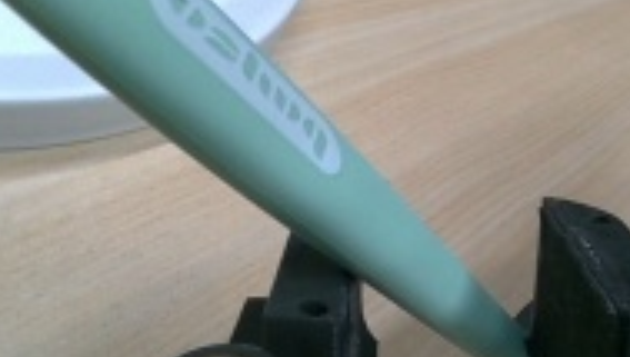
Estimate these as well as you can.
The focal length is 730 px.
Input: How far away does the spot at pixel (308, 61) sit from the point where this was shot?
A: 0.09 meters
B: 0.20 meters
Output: B
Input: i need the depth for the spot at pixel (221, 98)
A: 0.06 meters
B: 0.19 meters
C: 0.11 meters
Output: A
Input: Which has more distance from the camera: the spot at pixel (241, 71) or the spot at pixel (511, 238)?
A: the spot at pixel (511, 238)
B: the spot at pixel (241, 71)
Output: A
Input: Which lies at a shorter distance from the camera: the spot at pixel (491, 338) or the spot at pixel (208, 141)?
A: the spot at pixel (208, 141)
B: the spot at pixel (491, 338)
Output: A
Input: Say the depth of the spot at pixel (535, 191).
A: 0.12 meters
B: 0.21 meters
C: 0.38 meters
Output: B
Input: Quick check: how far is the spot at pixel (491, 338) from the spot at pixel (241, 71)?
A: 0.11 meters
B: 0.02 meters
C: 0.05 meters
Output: C
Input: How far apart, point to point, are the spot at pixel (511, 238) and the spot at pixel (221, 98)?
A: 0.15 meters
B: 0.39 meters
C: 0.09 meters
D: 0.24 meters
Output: A
